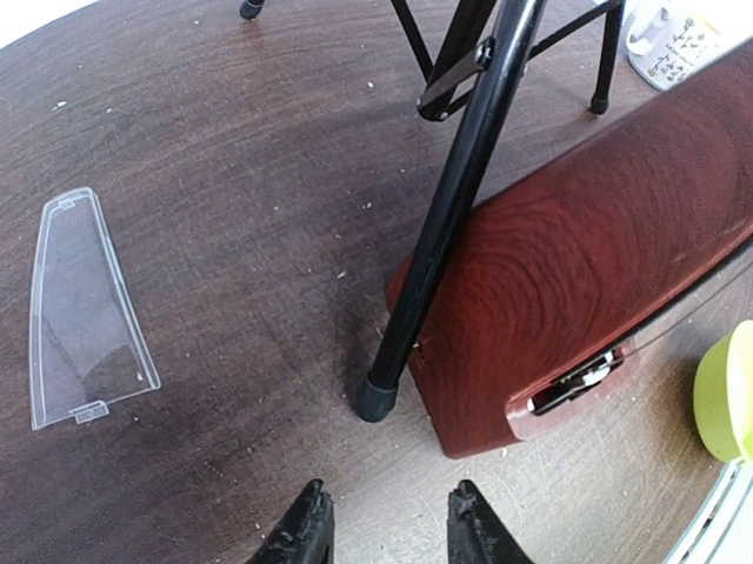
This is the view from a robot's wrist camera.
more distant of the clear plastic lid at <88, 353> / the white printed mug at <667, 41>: the white printed mug
